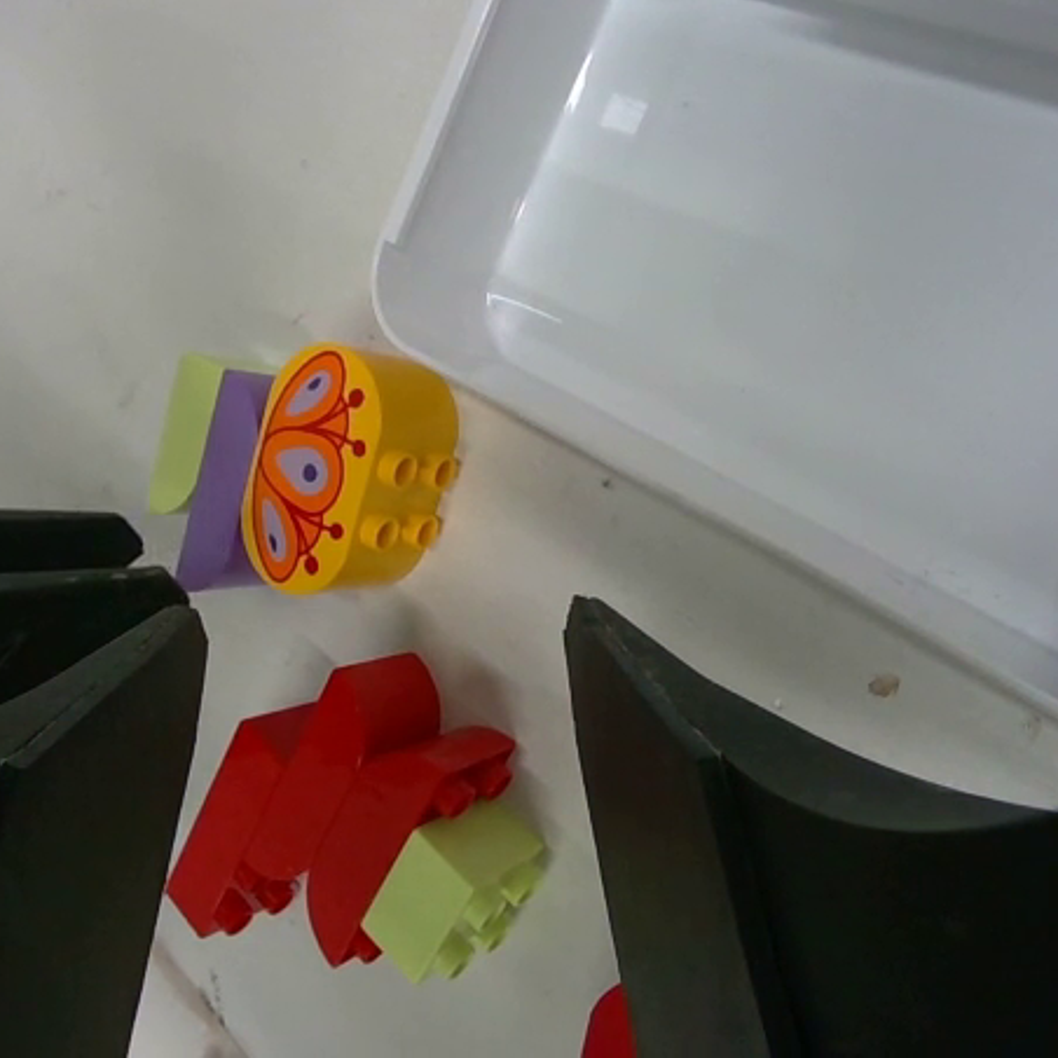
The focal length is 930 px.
### Tell me the width of the small green brick in the real world. I need it in inches. Tell me briefly.
Close to 1.7 inches.

### Tell me the distance from the viewpoint to the small green brick. I need it in inches. Tell me briefly.
It's 7.8 inches away.

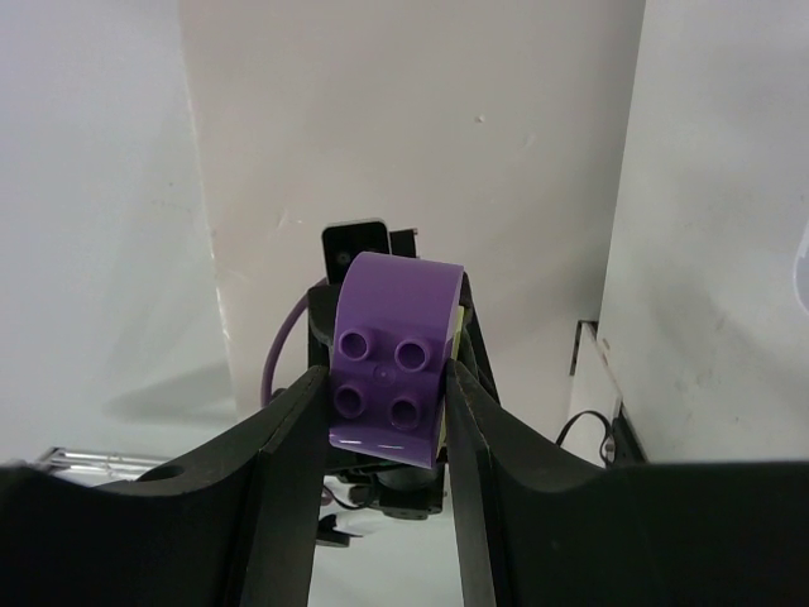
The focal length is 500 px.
### Tell me the width of the purple brick in the real world. I need it in inches. Tell me briefly.
Close to 1.2 inches.

### Tell me the distance from the viewpoint to the purple brick. I need it in inches. Tell me briefly.
It's 5.3 inches away.

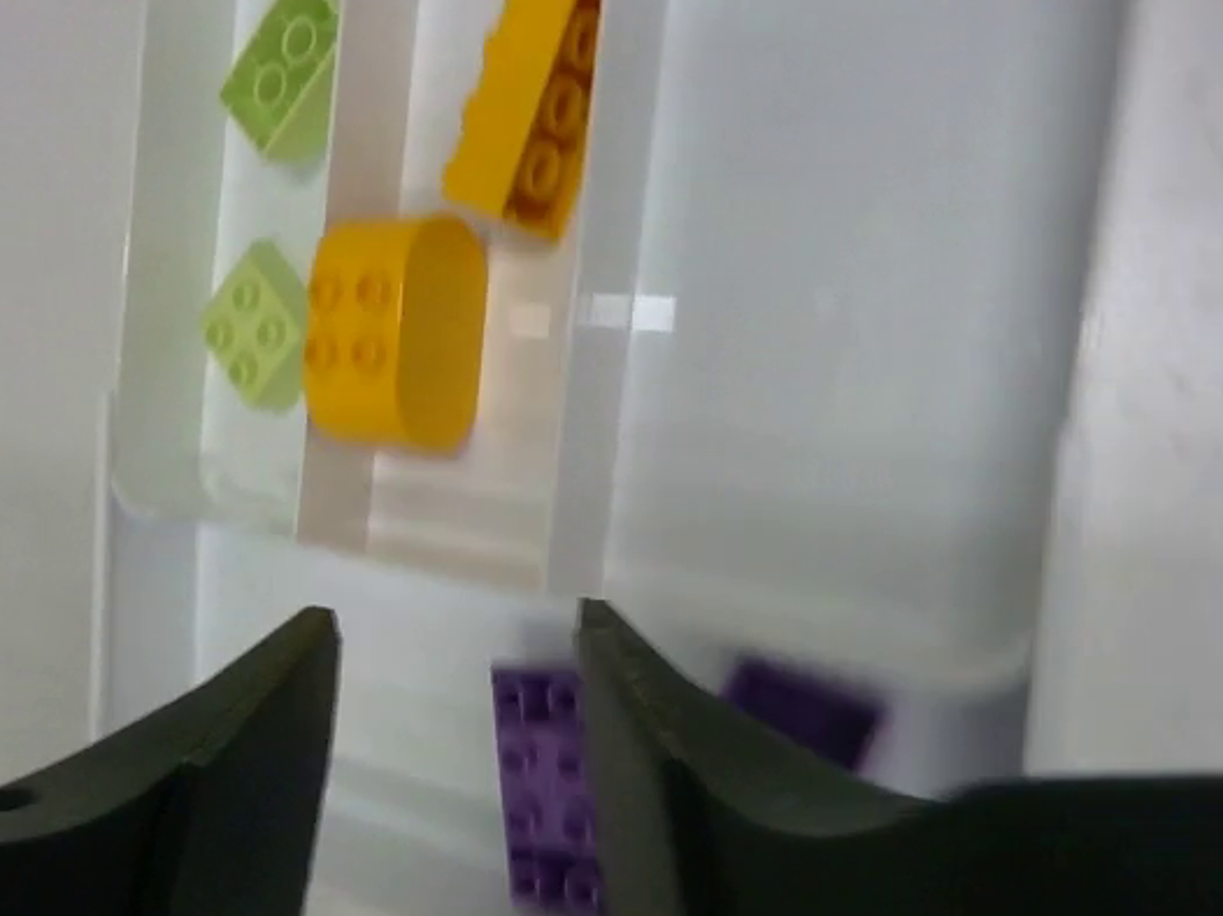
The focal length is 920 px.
### Tell me the width of one of the yellow-orange bricks in the real world. I need it in inches. Tell me briefly.
Close to 1.9 inches.

### Tell me the distance from the viewpoint to the tray. I need it in inches. Tell me briefly.
It's 8.1 inches away.

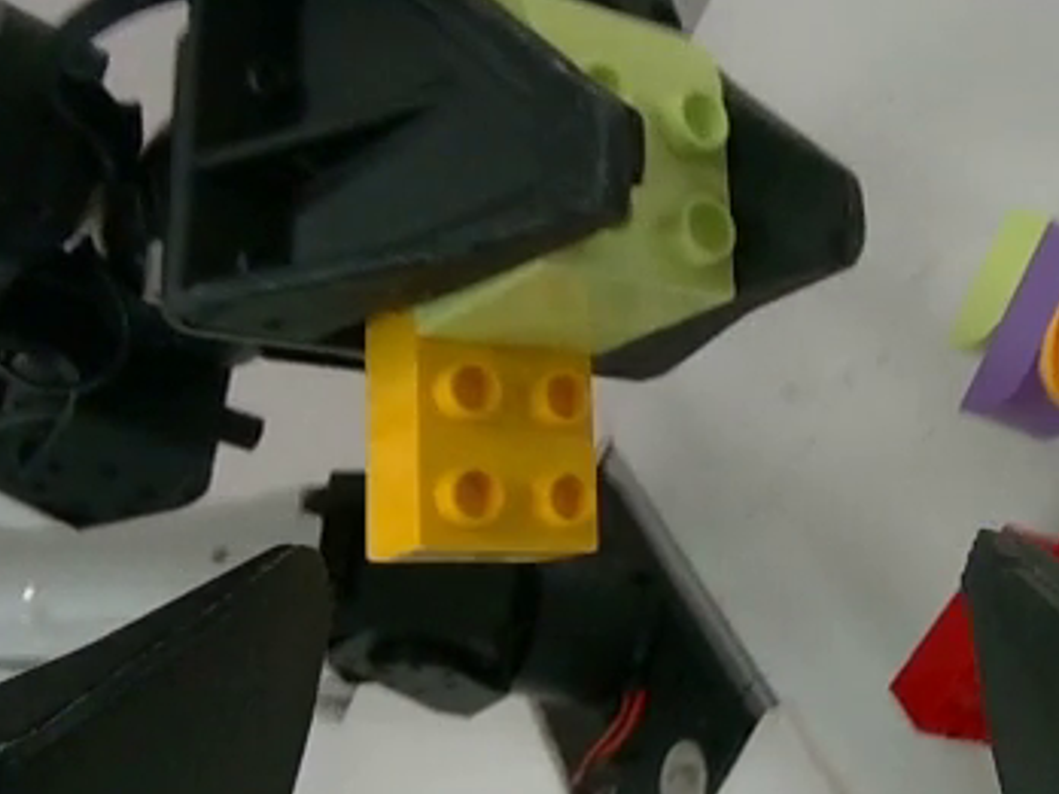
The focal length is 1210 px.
### Tell me the width of the yellow lego in the real world. I need it in inches. Tell me briefly.
Close to 1.4 inches.

### Tell me the distance from the viewpoint to the yellow lego. I need it in inches. Tell me briefly.
It's 7.2 inches away.

